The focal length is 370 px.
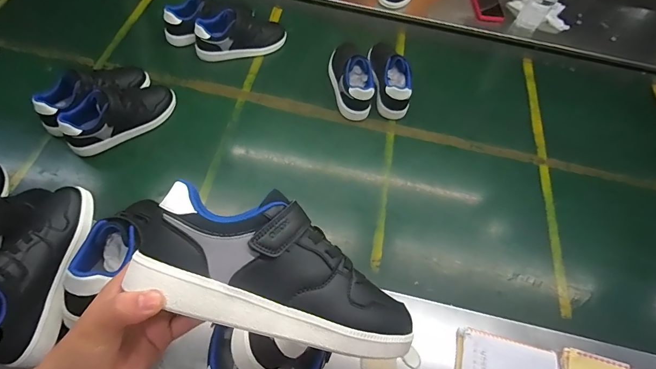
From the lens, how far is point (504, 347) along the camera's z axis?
0.608 m

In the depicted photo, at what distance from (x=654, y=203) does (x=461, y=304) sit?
0.787 m

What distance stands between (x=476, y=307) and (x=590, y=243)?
30.77 inches

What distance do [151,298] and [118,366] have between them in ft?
0.220

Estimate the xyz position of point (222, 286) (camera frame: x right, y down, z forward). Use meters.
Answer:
(-0.072, 0.069, 0.248)

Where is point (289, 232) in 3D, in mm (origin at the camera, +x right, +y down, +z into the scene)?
(-28, 35, 268)

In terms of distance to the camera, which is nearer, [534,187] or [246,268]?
[246,268]

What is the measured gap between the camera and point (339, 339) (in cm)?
25.9

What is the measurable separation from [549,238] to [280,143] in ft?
2.000

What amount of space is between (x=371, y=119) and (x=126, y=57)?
88.5 cm

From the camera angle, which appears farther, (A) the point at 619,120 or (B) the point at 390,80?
(A) the point at 619,120

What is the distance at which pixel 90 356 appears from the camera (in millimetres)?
228

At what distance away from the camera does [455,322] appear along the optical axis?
24.37 inches

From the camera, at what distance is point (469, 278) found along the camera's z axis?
0.688m

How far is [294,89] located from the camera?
1028 millimetres

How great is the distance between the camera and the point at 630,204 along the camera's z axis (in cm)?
113.0

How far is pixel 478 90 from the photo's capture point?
102.7 cm

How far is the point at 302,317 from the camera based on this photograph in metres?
0.259

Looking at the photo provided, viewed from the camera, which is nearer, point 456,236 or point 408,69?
point 456,236

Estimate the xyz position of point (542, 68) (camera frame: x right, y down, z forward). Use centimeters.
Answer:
(57.5, -31.4, 102.6)

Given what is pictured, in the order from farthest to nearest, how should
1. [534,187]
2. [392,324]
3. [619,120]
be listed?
[619,120], [534,187], [392,324]

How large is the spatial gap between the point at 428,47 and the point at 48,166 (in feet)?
3.196

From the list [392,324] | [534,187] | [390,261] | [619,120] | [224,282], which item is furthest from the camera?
[619,120]
